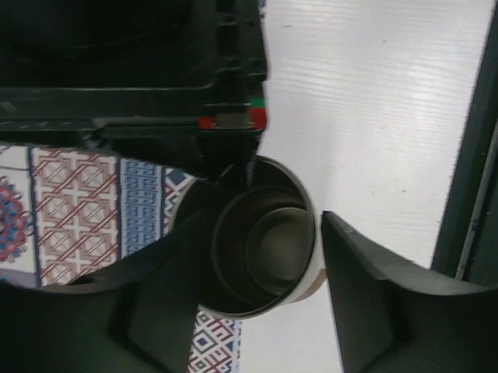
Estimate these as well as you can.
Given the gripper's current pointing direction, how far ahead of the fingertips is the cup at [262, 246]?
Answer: about 17 mm
